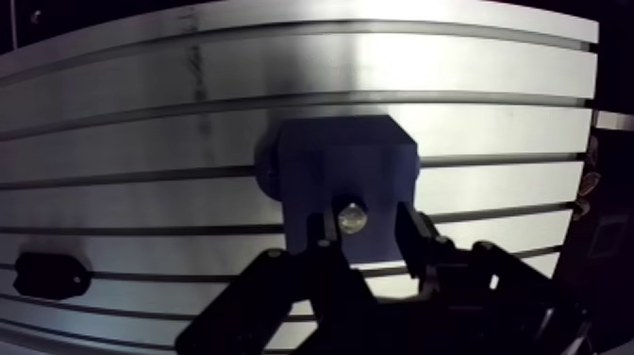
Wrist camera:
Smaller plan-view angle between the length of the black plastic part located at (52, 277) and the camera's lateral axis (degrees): 3
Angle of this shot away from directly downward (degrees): 23
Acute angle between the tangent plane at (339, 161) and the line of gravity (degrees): 83
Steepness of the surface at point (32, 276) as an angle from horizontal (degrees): 48
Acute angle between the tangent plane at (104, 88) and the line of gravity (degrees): 90
